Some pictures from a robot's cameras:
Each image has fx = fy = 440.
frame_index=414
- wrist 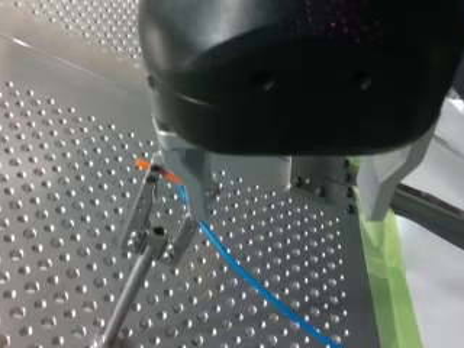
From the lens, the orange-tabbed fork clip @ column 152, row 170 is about twenty centimetres away.
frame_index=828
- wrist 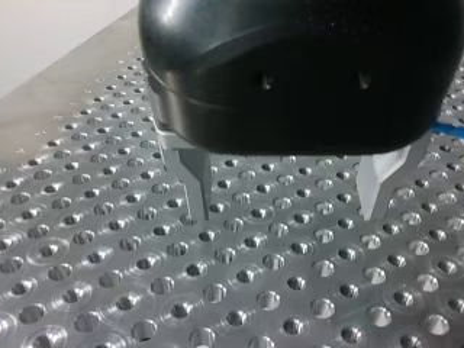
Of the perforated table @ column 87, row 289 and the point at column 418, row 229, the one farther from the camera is the point at column 418, row 229.
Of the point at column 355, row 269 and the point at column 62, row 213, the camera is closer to the point at column 355, row 269.
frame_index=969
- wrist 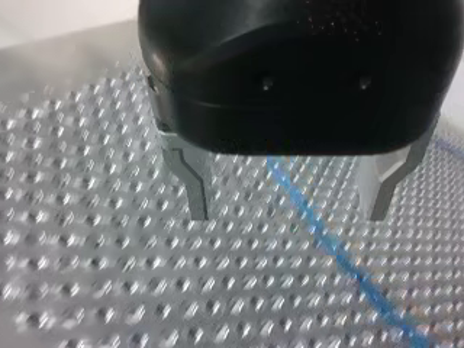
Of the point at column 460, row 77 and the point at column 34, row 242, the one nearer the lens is the point at column 34, row 242.
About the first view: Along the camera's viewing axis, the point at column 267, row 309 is thirty-seven centimetres out.
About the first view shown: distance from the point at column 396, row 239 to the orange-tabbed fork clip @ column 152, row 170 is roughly thirty-nine centimetres
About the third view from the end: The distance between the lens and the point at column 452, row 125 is eighty-seven centimetres.
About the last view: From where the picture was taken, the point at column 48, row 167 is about twenty-six centimetres away.
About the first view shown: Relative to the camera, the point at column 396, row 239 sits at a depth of fifty centimetres.
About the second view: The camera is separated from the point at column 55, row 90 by thirty-one centimetres.
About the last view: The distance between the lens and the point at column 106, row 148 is twenty-nine centimetres.
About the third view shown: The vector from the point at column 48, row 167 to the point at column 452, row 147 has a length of fifty-five centimetres.
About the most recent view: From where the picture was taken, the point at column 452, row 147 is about sixty-two centimetres away.
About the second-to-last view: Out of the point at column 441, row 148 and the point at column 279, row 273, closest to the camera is the point at column 279, row 273.
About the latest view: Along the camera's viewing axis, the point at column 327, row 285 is twenty-nine centimetres out.
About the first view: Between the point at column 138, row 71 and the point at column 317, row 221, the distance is twenty-seven centimetres.
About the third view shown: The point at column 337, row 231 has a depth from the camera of thirty-four centimetres.
